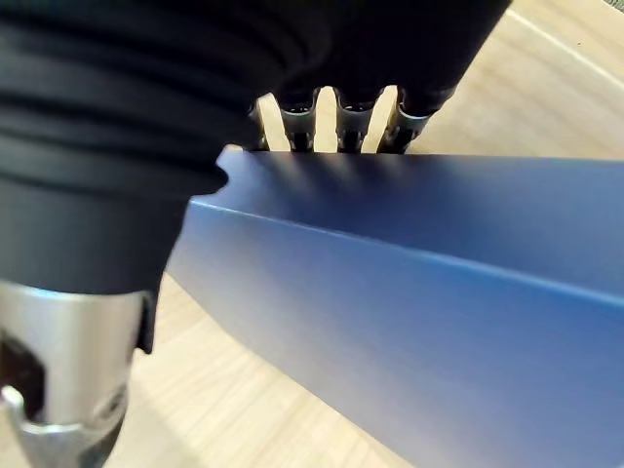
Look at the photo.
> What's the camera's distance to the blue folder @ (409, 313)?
The blue folder @ (409, 313) sits about 8.0 centimetres away.
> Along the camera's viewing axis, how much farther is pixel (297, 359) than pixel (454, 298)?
10.8 centimetres, approximately.
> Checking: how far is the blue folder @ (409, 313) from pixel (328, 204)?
It comes to 3.9 centimetres.
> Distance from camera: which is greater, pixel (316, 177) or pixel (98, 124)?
Pixel (316, 177).
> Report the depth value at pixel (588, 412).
Approximately 6.4 centimetres.
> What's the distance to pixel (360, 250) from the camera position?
Somewhere near 7.4 centimetres.
